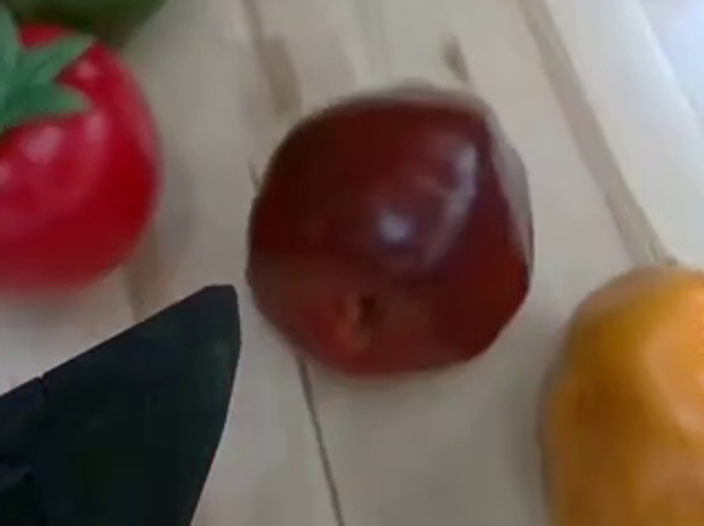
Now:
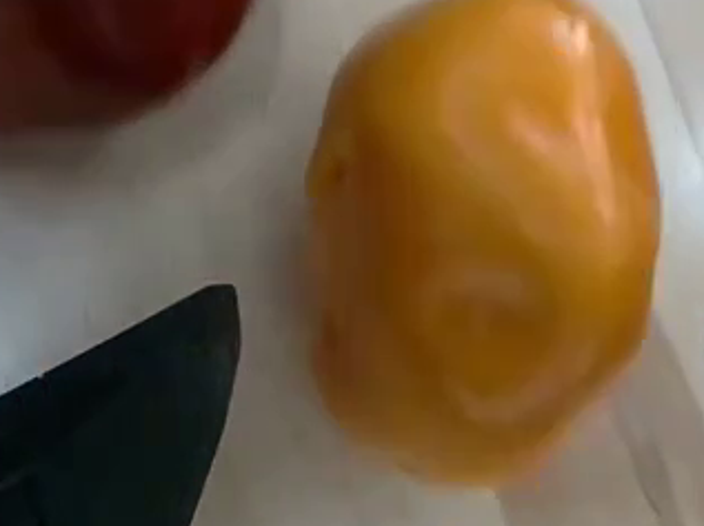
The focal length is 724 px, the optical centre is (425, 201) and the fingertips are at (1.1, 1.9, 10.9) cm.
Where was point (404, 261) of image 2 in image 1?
[632, 459]
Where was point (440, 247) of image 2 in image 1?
[655, 452]
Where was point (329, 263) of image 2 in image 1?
[574, 458]
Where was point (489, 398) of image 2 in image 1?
out of view
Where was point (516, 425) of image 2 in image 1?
out of view
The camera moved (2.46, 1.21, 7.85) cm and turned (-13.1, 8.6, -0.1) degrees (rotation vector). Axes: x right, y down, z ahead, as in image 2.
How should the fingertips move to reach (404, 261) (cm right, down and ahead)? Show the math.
Match in image 1: (632, 459)
Lens distortion: small
Corrected for the turn = (632, 459) rotated by (13.1, -8.6, 0.1) degrees = (510, 279)
Disparity in x = 510 - 404 = 106 px
Pixels from centre = 510 - 425 = 85 px
Depth = (focal length * move right - pixels from centre * move ahead) / disparity = (724 * 2.46 - 85 * 7.85) / 106 = (1781.04 - 667.25) / 106 = 1113.79 / 106 = 10.5 cm
Right of the camera = (x - centre x) * depth / focal length = (404 - 425) * 10.5 / 724 = -0.3 cm
Down from the camera = (y - centre y) * depth / focal length = (261 - 201) * 10.5 / 724 = 0.9 cm
Offset = (right, down, depth) - fingertips = (-0.3, 0.9, 10.5) - (1.1, 1.9, 10.9) = (-1.4, -1.0, -0.4) cm
Between the fingers? maybe
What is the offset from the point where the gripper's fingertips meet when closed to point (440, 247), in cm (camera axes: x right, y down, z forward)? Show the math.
Match in image 1: (655, 452)
Lens distortion: small
Corrected for the turn = (655, 452) rotated by (13.1, -8.6, 0.1) degrees = (531, 272)
Disparity in x = 531 - 440 = 91 px
Pixels from centre = 531 - 425 = 106 px
Depth = (focal length * move right - pixels from centre * move ahead) / disparity = (724 * 2.46 - 106 * 7.85) / 91 = (1781.04 - 832.1) / 91 = 948.94 / 91 = 10.4 cm
Right of the camera = (x - centre x) * depth / focal length = (440 - 425) * 10.4 / 724 = 0.2 cm
Down from the camera = (y - centre y) * depth / focal length = (247 - 201) * 10.4 / 724 = 0.7 cm
Offset = (right, down, depth) - fingertips = (0.2, 0.7, 10.4) - (1.1, 1.9, 10.9) = (-0.9, -1.2, -0.5) cm
Between the fingers? maybe
